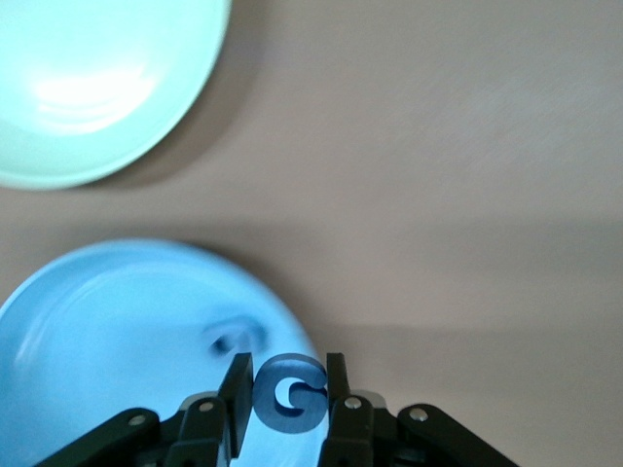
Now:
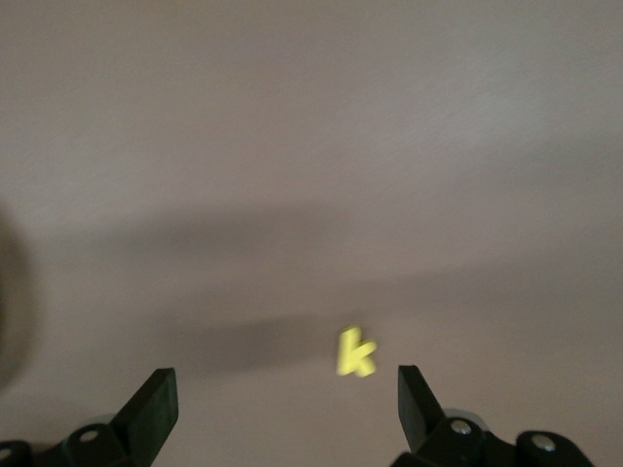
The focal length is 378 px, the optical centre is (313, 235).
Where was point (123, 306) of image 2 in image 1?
[334, 101]
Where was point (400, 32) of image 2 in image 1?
out of view
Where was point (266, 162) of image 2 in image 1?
out of view
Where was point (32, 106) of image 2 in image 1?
out of view
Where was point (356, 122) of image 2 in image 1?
out of view
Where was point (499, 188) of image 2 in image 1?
out of view
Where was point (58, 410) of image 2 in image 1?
[214, 230]
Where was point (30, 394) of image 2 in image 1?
[184, 203]
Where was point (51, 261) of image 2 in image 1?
[255, 23]
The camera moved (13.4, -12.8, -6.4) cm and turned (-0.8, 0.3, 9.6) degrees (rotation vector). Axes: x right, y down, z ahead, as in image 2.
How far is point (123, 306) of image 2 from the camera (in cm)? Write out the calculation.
In image 1: (334, 101)
Lens distortion: small
Without the rotation = (334, 101) rotated by (0.8, -0.3, -9.6) degrees = (309, 94)
Shift in y = 94 - 306 = -212 px
Pixels from centre = 94 - 235 = -141 px
Depth = (focal length × move down - pixels from centre × move ahead) / shift = (378 × (-12.8) - (-141) × (-6.4)) / (-212) = (-4838.4 - 902.4) / (-212) = -5740.8 / (-212) = 27.1 cm
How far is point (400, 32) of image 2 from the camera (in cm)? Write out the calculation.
In image 1: out of view, so can't triangulate
Estimated depth ≈ 23.7 cm
